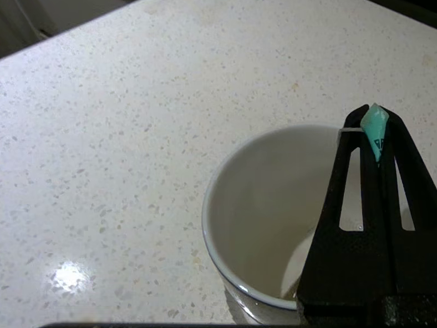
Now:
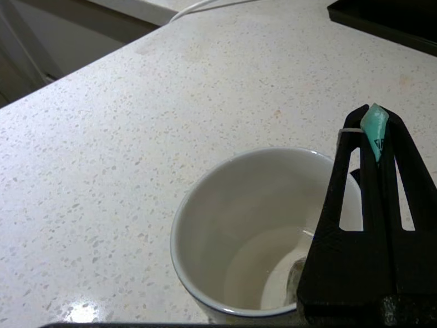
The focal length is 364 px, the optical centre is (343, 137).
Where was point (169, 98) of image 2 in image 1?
[180, 63]
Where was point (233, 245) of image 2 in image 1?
[259, 225]
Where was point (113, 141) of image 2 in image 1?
[121, 105]
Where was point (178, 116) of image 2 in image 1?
[190, 83]
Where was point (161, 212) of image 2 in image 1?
[173, 184]
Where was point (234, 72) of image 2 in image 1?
[249, 40]
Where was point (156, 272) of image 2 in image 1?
[168, 247]
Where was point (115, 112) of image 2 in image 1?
[122, 74]
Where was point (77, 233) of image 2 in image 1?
[82, 200]
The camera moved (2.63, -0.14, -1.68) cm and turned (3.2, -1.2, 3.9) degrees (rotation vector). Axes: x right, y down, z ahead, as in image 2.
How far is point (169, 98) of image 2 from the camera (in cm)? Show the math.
In image 1: (180, 63)
Lens distortion: small
With the camera's turn undone = (180, 63) rotated by (-3.2, 1.2, -3.9) degrees = (187, 95)
Shift in x = 187 - 169 = 18 px
Pixels from centre = 187 - 343 = -156 px
Depth = (focal length * move right - pixels from centre * move ahead) / shift = (364 * 2.63 - (-156) * (-1.68)) / 18 = (957.32 - 262.08) / 18 = 695.24 / 18 = 38.6 cm
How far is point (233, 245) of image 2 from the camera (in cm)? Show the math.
In image 1: (259, 225)
Lens distortion: small
With the camera's turn undone = (259, 225) rotated by (-3.2, 1.2, -3.9) degrees = (273, 252)
Shift in x = 273 - 233 = 40 px
Pixels from centre = 273 - 343 = -70 px
Depth = (focal length * move right - pixels from centre * move ahead) / shift = (364 * 2.63 - (-70) * (-1.68)) / 40 = (957.32 - 117.6) / 40 = 839.72 / 40 = 21.0 cm
